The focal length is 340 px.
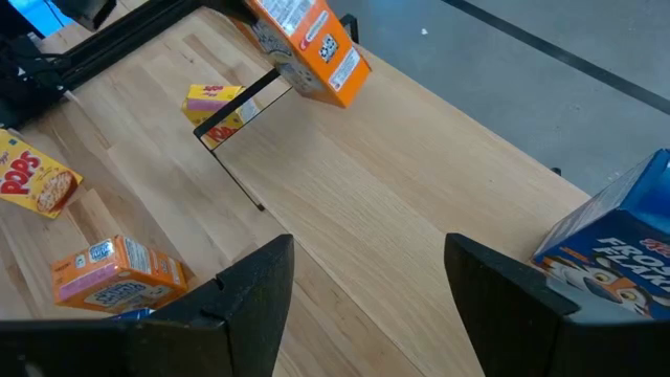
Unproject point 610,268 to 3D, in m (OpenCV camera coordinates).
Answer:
(0.147, 0.043, 0.184)

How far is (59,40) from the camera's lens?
0.67m

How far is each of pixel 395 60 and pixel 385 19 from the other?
12.55 inches

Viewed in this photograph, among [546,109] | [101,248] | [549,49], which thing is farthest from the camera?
[549,49]

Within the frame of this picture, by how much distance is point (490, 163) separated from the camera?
0.30m

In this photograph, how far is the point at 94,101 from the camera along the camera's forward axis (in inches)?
23.44

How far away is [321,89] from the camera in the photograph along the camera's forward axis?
0.29 meters

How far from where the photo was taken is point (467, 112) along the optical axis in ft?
5.05

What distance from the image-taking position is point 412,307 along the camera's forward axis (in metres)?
0.26

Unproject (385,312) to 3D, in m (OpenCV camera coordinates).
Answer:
(0.033, 0.093, 0.256)

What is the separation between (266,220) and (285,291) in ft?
1.24

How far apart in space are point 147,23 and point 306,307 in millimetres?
628

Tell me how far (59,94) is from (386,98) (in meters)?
0.60

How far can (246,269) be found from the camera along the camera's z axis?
8.0 centimetres

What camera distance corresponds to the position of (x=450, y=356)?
239 millimetres

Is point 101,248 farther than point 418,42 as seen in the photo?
No

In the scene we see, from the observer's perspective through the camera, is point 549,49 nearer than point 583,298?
No
